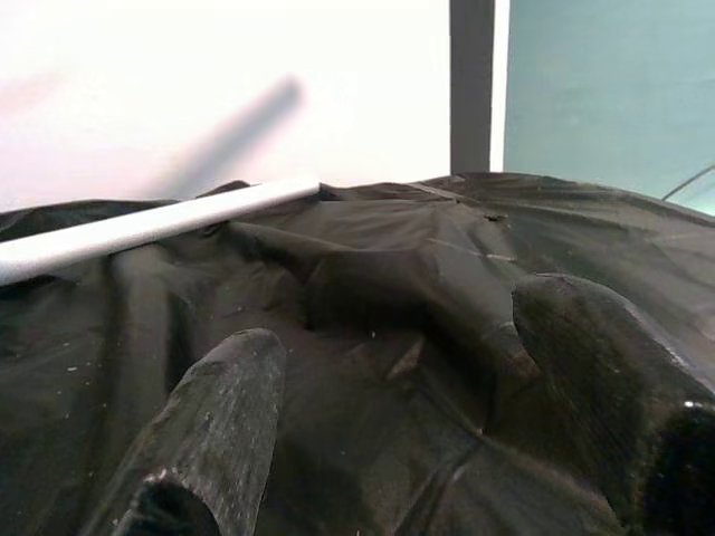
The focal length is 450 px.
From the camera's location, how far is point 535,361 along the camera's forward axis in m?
0.10

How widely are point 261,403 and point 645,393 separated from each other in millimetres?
59

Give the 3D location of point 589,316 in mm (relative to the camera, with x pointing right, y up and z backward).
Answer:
(39, -9, -76)

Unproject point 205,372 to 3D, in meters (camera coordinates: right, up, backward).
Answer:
(-0.025, -0.018, -0.075)

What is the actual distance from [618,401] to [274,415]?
0.06 m

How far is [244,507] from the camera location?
0.217 feet

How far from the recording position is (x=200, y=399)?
0.224ft

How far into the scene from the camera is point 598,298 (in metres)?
0.08

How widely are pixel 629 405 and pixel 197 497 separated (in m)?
0.06

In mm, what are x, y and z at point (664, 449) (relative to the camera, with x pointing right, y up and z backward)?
(40, -24, -59)

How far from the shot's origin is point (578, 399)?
0.08 meters

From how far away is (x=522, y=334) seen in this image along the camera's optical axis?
0.10m

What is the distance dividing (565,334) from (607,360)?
1.2cm

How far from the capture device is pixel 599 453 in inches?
2.80

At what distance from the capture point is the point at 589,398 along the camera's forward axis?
73mm

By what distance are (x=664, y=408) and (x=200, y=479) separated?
0.06 m

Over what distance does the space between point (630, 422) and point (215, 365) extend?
0.208 ft

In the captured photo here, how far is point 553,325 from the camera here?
0.09 metres
